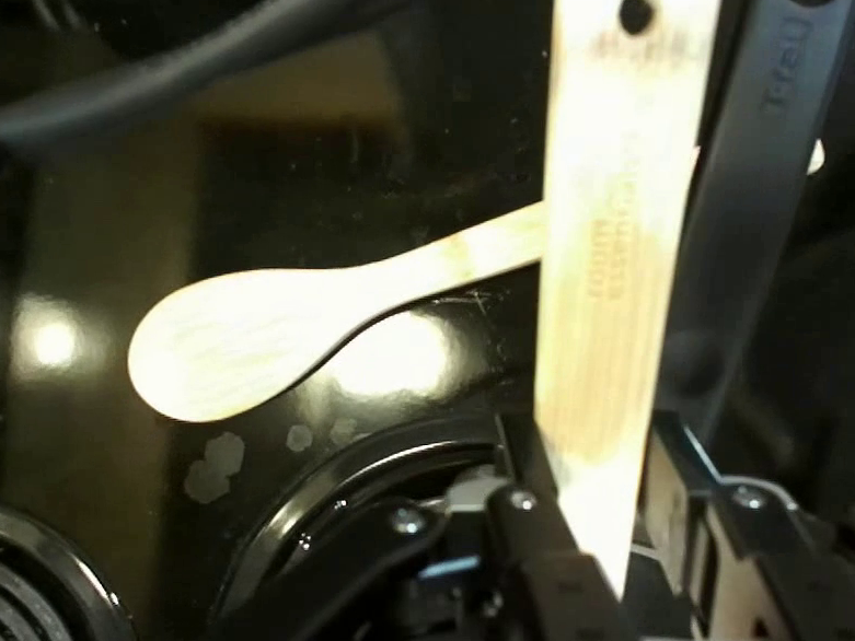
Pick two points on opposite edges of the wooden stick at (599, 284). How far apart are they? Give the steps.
True size ~ 2.4 cm
Opposite edges: (541, 276), (669, 295)
Size in the image = sqrt((669 - 541)**2 + (295 - 276)**2) = 129 px
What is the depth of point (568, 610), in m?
0.094
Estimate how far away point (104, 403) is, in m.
0.349
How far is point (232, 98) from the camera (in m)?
0.357
